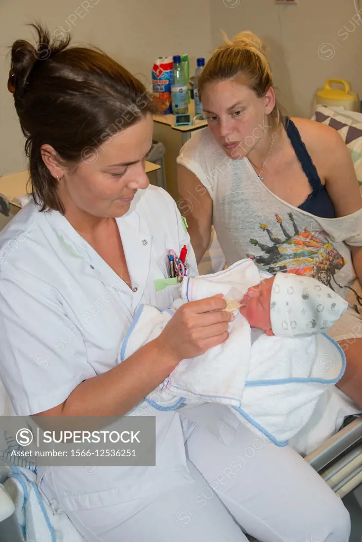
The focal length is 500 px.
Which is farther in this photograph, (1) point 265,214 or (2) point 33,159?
(1) point 265,214

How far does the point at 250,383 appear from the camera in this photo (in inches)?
46.6

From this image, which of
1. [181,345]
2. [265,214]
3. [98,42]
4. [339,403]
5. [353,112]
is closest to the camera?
[181,345]

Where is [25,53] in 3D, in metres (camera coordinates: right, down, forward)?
(-0.34, -0.47, 1.08)

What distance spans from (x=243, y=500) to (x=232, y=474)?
0.21ft

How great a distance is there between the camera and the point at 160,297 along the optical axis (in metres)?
1.39

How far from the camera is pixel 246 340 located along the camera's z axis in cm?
120

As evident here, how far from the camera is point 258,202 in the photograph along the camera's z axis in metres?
1.75

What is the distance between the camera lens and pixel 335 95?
247 cm

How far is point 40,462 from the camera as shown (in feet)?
4.08

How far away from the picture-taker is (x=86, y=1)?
9.66ft

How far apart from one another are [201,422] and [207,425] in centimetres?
2

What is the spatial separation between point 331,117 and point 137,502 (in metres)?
1.80

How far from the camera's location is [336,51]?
2553 mm

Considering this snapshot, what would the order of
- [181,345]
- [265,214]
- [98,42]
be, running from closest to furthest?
[181,345]
[265,214]
[98,42]

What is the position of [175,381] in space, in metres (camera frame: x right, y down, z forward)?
(-0.01, 0.27, 1.23)

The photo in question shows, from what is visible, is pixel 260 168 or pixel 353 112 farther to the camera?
pixel 353 112

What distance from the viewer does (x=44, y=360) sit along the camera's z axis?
1.09m

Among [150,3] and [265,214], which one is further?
[150,3]

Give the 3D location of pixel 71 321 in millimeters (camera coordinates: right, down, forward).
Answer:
(-257, 117, 1170)

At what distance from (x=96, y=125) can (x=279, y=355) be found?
26.7 inches

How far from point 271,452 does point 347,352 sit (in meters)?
0.42

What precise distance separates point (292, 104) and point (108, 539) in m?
2.55
